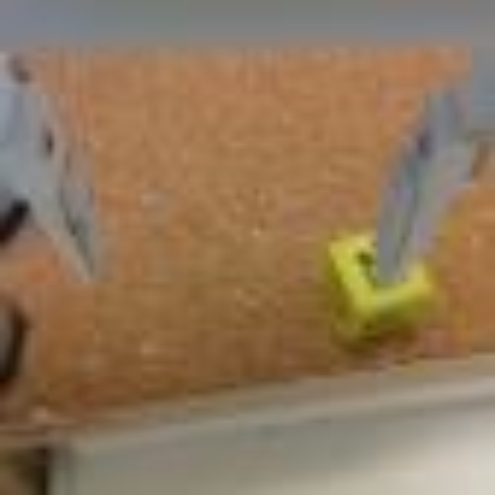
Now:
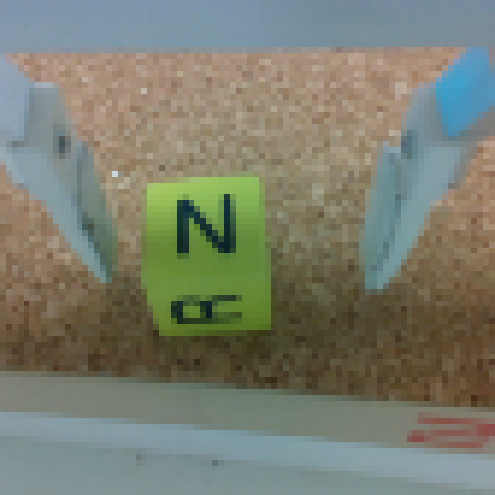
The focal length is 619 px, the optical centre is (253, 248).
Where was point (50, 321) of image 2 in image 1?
[263, 348]
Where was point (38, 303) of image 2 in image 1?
[249, 338]
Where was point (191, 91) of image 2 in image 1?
[281, 157]
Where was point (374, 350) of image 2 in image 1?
[478, 323]
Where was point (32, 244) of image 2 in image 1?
[222, 296]
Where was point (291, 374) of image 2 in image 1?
[435, 348]
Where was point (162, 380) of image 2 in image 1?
[357, 371]
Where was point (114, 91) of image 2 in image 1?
[224, 165]
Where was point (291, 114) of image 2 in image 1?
[361, 166]
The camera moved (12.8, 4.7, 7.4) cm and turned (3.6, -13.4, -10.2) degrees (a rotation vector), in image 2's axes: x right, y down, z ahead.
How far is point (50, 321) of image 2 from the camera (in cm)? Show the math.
In image 1: (263, 348)
Lens distortion: small
With the camera's turn undone = (263, 348) rotated by (-3.6, 13.4, 10.2) degrees = (389, 405)
Disparity in x = 389 - 50 = 339 px
Pixels from centre = 389 - 253 = 136 px
Depth = (focal length · move right - pixels from centre · move ahead) / disparity = (619 · 12.8 - 136 · 7.4) / 339 = (7923.2 - 1006.4) / 339 = 6916.8 / 339 = 20.4 cm
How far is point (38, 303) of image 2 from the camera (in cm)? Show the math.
In image 1: (249, 338)
Lens distortion: small
With the camera's turn undone = (249, 338) rotated by (-3.6, 13.4, 10.2) degrees = (376, 392)
Disparity in x = 376 - 38 = 338 px
Pixels from centre = 376 - 253 = 123 px
Depth = (focal length · move right - pixels from centre · move ahead) / disparity = (619 · 12.8 - 123 · 7.4) / 338 = (7923.2 - 910.2) / 338 = 7013 / 338 = 20.7 cm
